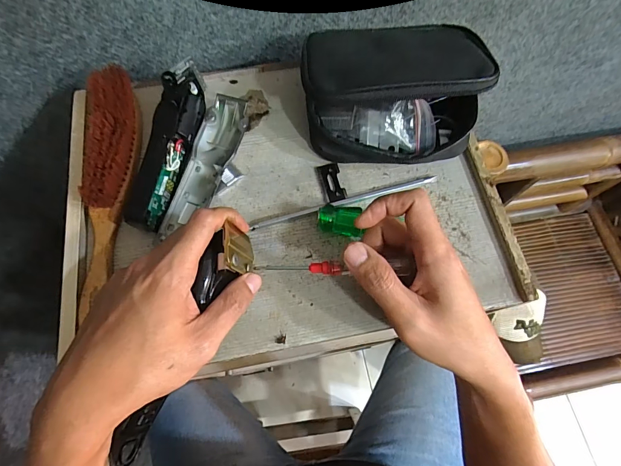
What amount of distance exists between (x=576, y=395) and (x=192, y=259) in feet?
7.801

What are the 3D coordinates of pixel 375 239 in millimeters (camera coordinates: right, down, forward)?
(51, 5, 281)

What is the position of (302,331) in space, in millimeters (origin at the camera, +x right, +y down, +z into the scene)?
(-7, 84, 301)

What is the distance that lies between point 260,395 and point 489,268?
3.167 ft

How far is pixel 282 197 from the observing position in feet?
1.128

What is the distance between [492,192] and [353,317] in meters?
0.179

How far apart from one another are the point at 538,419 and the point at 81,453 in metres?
1.427

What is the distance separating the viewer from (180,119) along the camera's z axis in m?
0.329

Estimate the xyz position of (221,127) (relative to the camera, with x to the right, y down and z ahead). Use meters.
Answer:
(-0.090, -0.107, 0.357)

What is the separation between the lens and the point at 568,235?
973 millimetres

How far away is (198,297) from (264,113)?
216 mm

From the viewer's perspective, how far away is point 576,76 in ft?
1.872

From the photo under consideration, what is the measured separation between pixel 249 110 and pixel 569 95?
22.55 inches

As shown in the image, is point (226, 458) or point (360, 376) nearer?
point (226, 458)

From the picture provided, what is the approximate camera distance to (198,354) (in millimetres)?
232

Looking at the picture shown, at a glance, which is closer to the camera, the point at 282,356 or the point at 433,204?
the point at 433,204

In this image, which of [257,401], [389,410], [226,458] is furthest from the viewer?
[257,401]

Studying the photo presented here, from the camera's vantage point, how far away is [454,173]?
356 mm

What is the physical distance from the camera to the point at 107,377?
20.7 centimetres

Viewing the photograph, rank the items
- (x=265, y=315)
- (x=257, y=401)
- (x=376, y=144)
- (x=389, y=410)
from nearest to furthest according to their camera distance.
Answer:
(x=265, y=315) → (x=376, y=144) → (x=389, y=410) → (x=257, y=401)

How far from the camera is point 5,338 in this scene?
1.652 feet

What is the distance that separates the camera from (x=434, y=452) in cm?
53.6

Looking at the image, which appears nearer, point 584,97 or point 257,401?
point 584,97
